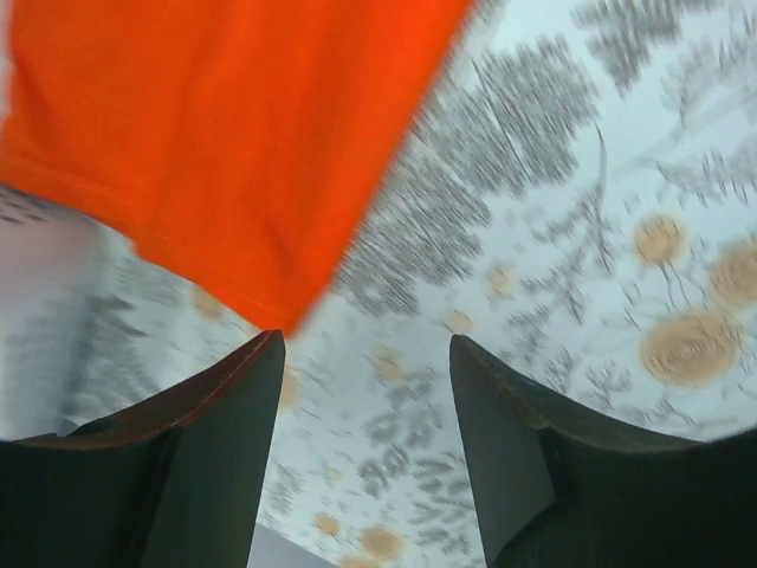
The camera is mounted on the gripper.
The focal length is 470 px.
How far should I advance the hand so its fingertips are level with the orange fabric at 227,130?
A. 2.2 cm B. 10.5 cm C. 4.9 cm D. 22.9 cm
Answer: B
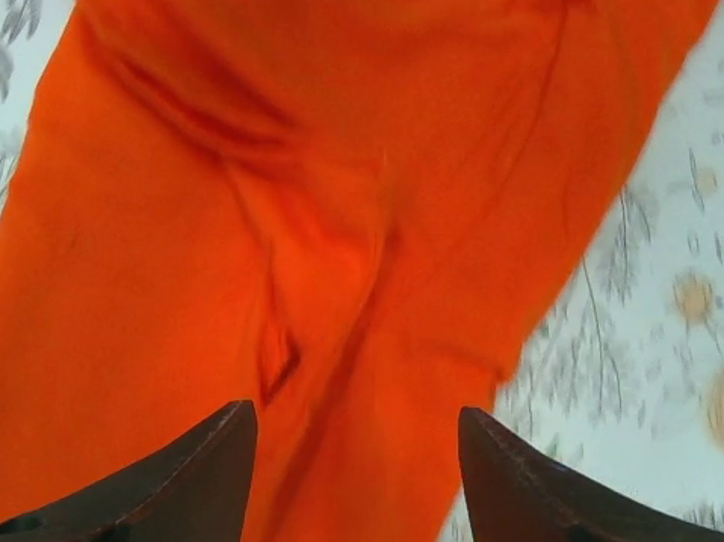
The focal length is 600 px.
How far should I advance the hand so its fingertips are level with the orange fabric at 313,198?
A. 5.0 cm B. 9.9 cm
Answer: B
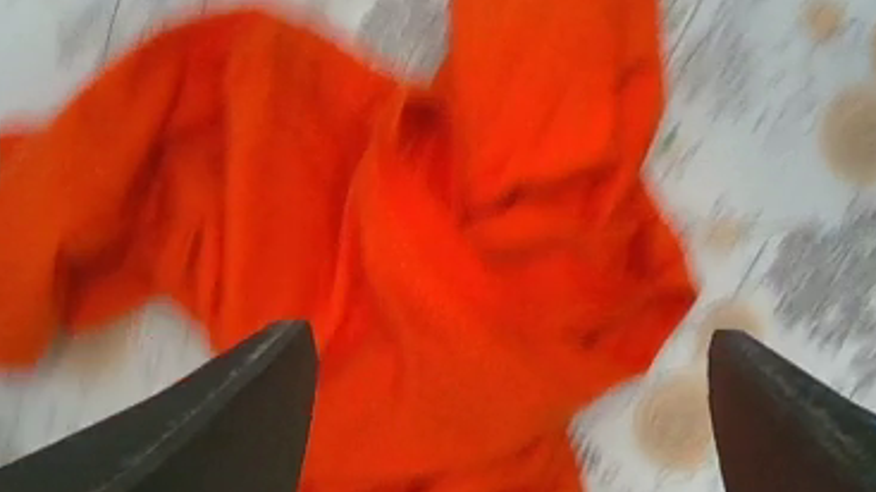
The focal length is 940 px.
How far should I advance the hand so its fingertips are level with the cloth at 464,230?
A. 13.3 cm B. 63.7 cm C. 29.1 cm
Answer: A
